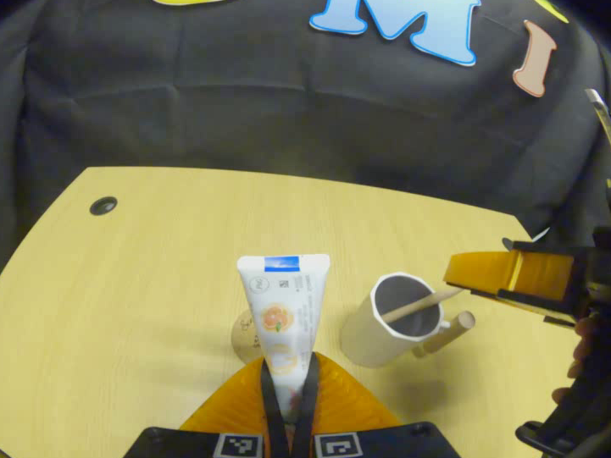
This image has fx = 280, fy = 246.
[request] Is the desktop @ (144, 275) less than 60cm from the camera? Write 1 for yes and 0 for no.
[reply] 1
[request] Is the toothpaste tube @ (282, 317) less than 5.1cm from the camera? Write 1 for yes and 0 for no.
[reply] 0
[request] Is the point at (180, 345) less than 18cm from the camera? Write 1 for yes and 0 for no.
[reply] 0
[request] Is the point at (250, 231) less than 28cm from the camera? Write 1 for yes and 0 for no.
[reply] 0
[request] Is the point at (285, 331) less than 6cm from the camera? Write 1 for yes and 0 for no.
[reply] 0
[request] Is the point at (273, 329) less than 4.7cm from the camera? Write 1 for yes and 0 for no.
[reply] 0
